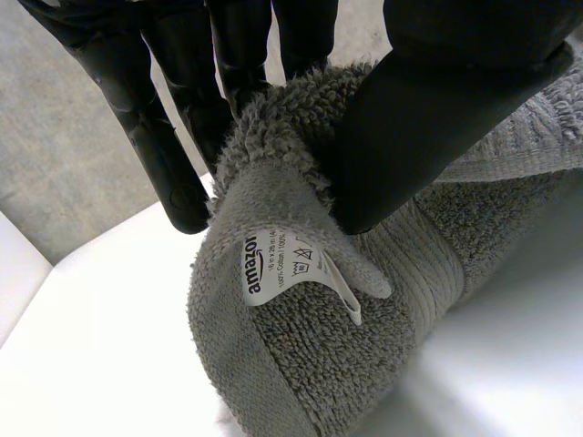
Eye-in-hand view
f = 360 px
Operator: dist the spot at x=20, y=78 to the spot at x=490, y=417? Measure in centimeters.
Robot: 73.2
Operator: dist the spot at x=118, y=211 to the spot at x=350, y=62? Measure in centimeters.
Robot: 55.3
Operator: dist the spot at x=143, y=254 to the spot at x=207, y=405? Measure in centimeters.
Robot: 31.4
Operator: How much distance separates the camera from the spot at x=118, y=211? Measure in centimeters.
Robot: 67.3
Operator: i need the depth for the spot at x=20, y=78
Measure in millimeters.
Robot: 565
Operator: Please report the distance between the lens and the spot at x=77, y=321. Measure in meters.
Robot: 0.383
